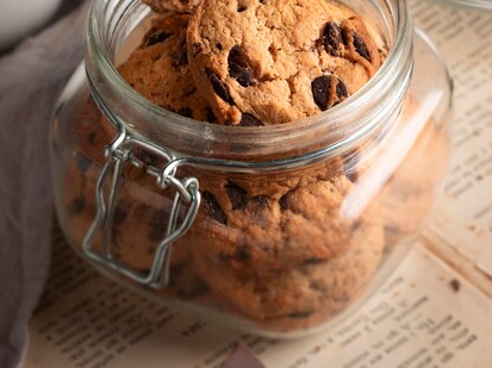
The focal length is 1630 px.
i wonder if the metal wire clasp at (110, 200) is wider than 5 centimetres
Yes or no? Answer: No
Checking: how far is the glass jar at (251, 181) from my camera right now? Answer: 50.2 centimetres
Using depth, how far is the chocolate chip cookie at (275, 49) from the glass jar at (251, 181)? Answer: 4.1 centimetres
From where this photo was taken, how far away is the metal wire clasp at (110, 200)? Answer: 52.8 centimetres
